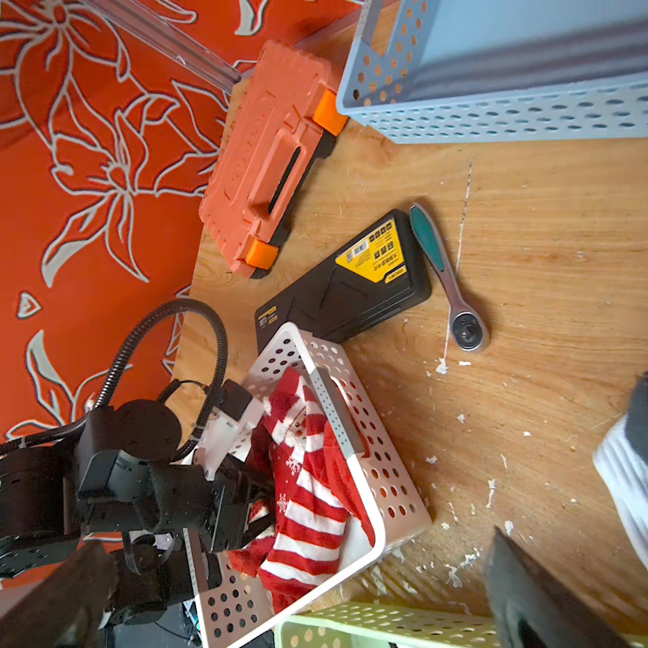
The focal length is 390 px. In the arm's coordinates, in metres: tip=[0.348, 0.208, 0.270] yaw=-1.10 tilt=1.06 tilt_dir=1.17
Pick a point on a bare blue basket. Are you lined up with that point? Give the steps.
Bare blue basket: at (490, 70)
Spot straight below the gripper: (589, 494)
Gap right in the picture ≈ -0.017 m
Gap up in the picture ≈ 0.331 m
Picture right, in the arm's axes = (cos(yaw), sin(yaw)) = (cos(-1.10), sin(-1.10)) = (0.454, -0.891)
Picture up, in the arm's axes = (-sin(yaw), cos(yaw)) = (0.891, 0.454)
Move = gap right * picture right + gap up * picture up = -0.017 * (0.454, -0.891) + 0.331 * (0.891, 0.454) = (0.287, 0.165) m
New position = tip + move = (0.348, 0.208) + (0.287, 0.165) = (0.635, 0.373) m
Distance to move = sqrt(0.287^2 + 0.165^2) = 0.331 m
Lined up (within 0.02 m)? 0.331 >= 0.02, so no
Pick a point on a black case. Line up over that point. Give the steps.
Black case: at (332, 302)
Spot straight below the gripper: (589, 494)
Gap right in the picture ≈ -0.203 m
Gap up in the picture ≈ 0.174 m
Picture right, in the arm's axes = (cos(yaw), sin(yaw)) = (cos(-1.10), sin(-1.10)) = (0.454, -0.891)
Picture up, in the arm's axes = (-sin(yaw), cos(yaw)) = (0.891, 0.454)
Move = gap right * picture right + gap up * picture up = -0.203 * (0.454, -0.891) + 0.174 * (0.891, 0.454) = (0.063, 0.260) m
New position = tip + move = (0.348, 0.208) + (0.063, 0.260) = (0.411, 0.468) m
Distance to move = sqrt(0.063^2 + 0.260^2) = 0.268 m
Already lined up (within 0.02 m)? 0.268 >= 0.02, so no
